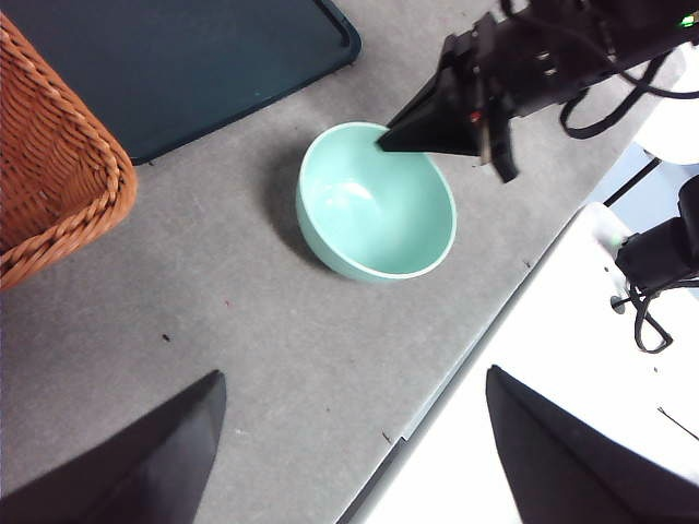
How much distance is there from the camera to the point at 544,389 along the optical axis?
1.349 feet

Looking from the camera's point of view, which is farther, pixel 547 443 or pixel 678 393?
pixel 678 393

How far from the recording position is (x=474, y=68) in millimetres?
323

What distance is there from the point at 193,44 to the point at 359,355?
0.27 metres

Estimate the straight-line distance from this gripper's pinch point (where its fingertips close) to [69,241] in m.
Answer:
0.19

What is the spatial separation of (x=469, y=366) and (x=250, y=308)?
17.7 centimetres

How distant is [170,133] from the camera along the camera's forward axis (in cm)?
35.3

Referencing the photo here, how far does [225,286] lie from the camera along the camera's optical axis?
1.086 ft

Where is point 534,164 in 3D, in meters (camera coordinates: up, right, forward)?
(0.104, 0.186, 0.523)

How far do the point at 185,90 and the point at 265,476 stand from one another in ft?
0.91

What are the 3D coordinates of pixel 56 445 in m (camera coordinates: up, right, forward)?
(-0.096, -0.157, 0.260)

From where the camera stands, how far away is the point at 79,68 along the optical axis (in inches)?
13.43

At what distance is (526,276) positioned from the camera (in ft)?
1.52

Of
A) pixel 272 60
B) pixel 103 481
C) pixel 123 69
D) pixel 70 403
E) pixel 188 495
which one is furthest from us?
pixel 272 60

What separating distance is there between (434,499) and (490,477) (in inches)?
2.01

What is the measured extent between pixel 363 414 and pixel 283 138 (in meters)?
0.22

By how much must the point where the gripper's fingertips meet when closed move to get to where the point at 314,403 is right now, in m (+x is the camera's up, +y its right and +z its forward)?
(-0.063, -0.030, 0.203)

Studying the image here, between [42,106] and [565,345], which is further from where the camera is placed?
[565,345]

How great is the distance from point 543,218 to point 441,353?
19.9 cm

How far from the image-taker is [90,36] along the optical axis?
0.35m

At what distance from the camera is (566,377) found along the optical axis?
42.6 cm

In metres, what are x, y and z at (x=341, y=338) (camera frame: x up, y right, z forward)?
(-0.054, -0.012, 0.353)

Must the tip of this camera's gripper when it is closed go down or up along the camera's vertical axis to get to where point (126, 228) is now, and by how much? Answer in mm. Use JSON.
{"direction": "up", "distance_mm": 51}

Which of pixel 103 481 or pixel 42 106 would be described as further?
pixel 42 106

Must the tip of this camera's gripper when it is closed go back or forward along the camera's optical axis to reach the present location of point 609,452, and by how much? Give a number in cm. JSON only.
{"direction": "back", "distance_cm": 4.2}

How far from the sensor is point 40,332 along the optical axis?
276mm

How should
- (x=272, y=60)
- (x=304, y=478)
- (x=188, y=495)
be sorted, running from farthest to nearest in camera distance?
1. (x=272, y=60)
2. (x=304, y=478)
3. (x=188, y=495)
